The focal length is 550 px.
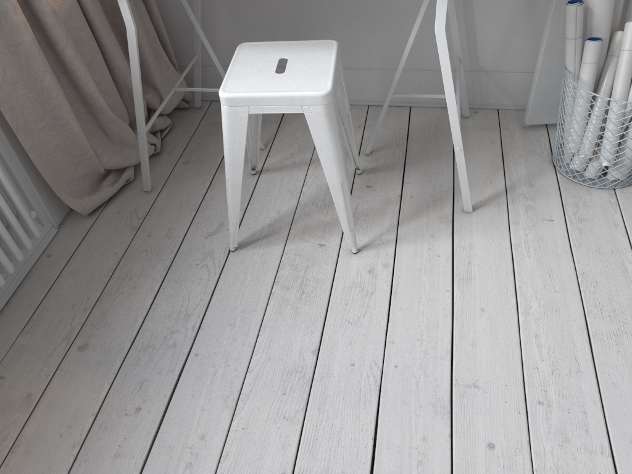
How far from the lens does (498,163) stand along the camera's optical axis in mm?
1958

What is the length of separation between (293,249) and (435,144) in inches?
28.8

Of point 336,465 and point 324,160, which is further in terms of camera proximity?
point 324,160

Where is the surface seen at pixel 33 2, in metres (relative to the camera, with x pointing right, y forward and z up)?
(-0.77, 1.50, 0.64)

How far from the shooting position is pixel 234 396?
1380mm

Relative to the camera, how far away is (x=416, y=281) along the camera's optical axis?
5.25ft

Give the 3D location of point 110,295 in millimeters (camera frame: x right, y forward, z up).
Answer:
(-620, 1652, -182)

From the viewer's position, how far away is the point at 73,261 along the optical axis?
1.77m

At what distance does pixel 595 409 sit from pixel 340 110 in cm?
111

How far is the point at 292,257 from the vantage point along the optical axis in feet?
5.61

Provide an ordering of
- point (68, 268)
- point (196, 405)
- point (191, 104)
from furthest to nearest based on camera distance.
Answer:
1. point (191, 104)
2. point (68, 268)
3. point (196, 405)

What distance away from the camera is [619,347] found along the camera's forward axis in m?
1.40

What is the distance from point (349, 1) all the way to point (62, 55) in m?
1.01

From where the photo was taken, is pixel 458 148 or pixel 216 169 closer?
pixel 458 148

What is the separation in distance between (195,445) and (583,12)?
5.71ft

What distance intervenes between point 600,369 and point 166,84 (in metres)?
1.77

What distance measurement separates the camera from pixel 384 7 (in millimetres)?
2009

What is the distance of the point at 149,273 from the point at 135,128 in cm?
69

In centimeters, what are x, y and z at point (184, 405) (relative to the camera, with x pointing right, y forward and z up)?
(-33, 137, -43)

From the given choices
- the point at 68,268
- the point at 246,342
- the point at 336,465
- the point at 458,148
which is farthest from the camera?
the point at 68,268

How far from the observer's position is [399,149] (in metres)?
2.06

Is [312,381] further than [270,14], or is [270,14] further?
[270,14]

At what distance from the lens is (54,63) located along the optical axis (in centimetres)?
169
